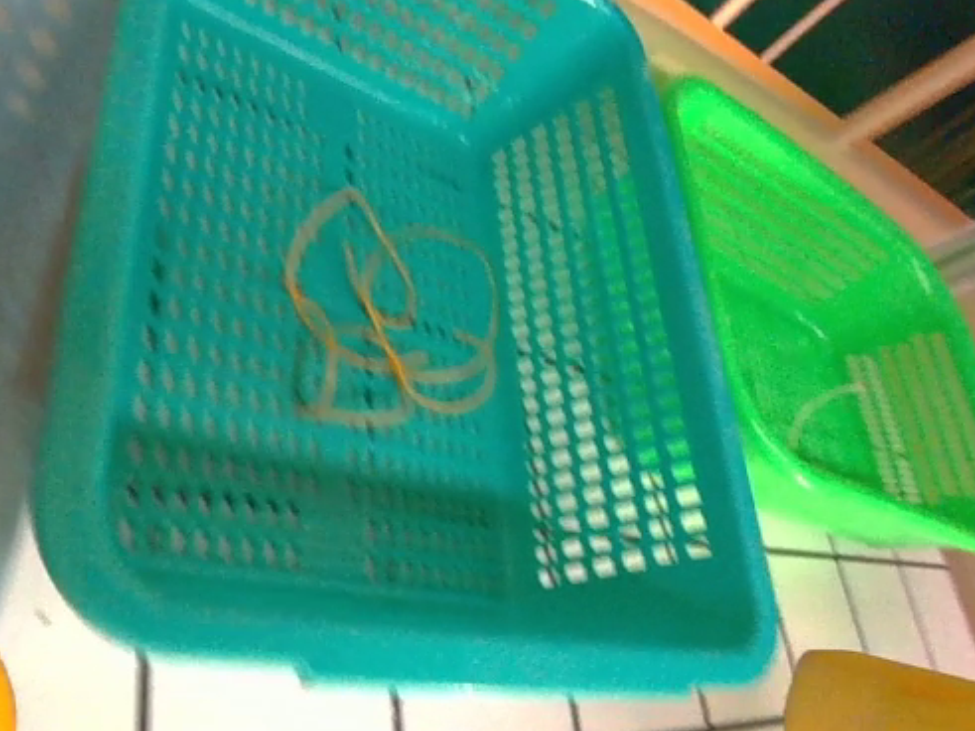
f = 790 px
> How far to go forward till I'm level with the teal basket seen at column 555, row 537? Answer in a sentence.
The approach-axis offset between the TCP and the teal basket seen at column 555, row 537 is 22 centimeters.
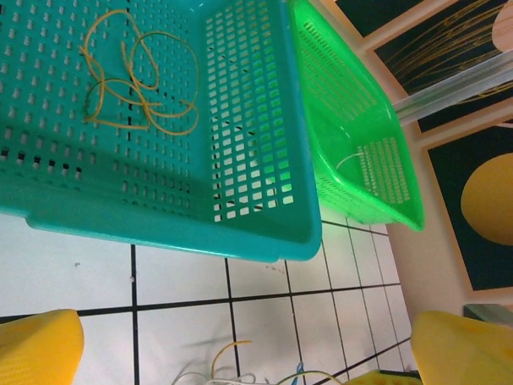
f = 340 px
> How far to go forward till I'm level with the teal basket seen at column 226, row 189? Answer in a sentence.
The approach-axis offset between the TCP and the teal basket seen at column 226, row 189 is 21 centimeters.
